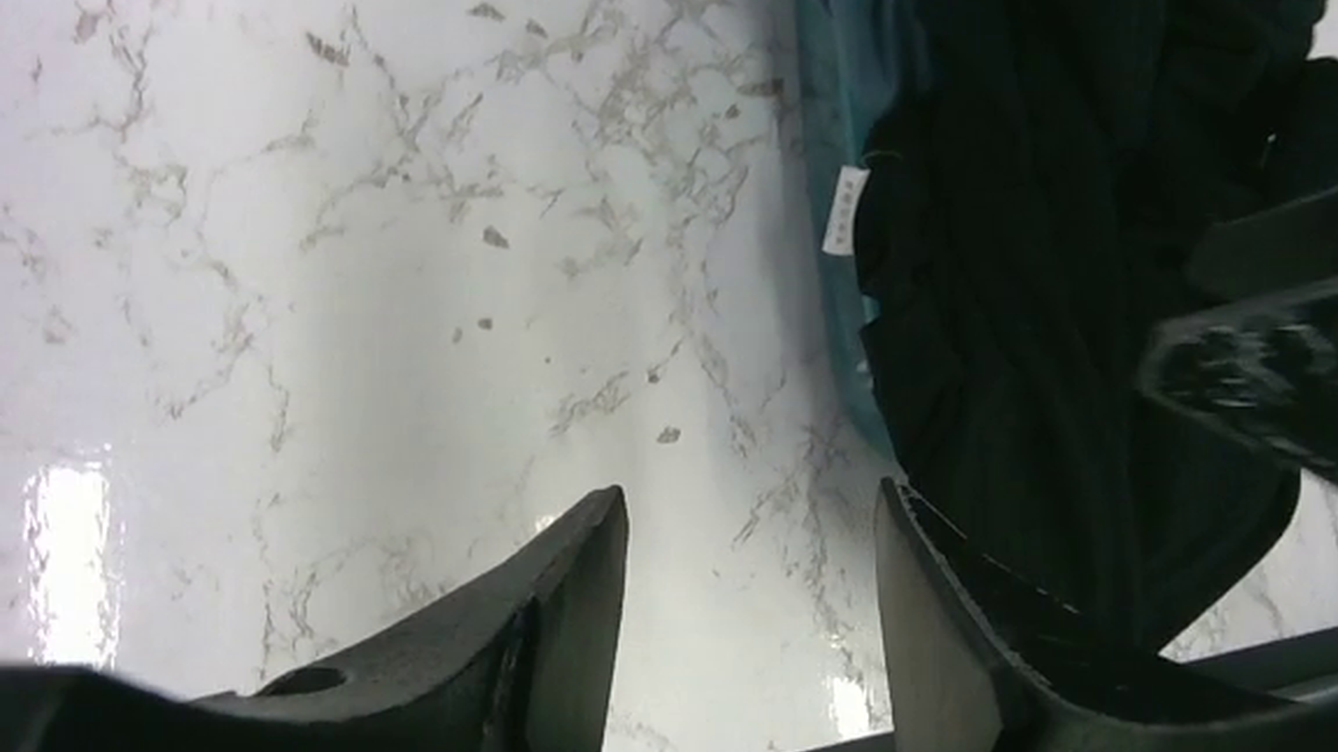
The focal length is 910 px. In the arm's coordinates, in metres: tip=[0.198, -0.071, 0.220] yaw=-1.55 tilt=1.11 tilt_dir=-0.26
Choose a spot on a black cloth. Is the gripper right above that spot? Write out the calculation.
Black cloth: at (1127, 103)
Spot straight below the gripper: (472, 521)
Gap right in the image ≈ 0.185 m
Gap up in the image ≈ 0.142 m
Image right, in the arm's axes = (cos(yaw), sin(yaw)) = (cos(-1.55), sin(-1.55)) = (0.021, -1.000)
Image up, in the arm's axes = (-sin(yaw), cos(yaw)) = (1.000, 0.021)
Move = gap right * image right + gap up * image up = 0.185 * (0.021, -1.000) + 0.142 * (1.000, 0.021) = (0.146, -0.182) m
New position = tip + move = (0.198, -0.071) + (0.146, -0.182) = (0.344, -0.253) m
Distance to move = sqrt(0.146^2 + (-0.182)^2) = 0.233 m
Lined up (within 0.02 m)? 0.233 >= 0.02, so no
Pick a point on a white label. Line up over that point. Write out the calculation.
White label: at (853, 179)
Spot straight below the gripper: (472, 521)
Gap right in the image ≈ 0.103 m
Gap up in the image ≈ 0.116 m
Image right, in the arm's axes = (cos(yaw), sin(yaw)) = (cos(-1.55), sin(-1.55)) = (0.021, -1.000)
Image up, in the arm's axes = (-sin(yaw), cos(yaw)) = (1.000, 0.021)
Move = gap right * image right + gap up * image up = 0.103 * (0.021, -1.000) + 0.116 * (1.000, 0.021) = (0.118, -0.101) m
New position = tip + move = (0.198, -0.071) + (0.118, -0.101) = (0.316, -0.172) m
Distance to move = sqrt(0.118^2 + (-0.101)^2) = 0.155 m
Lined up before moving (within 0.02 m)? 0.155 >= 0.02, so no
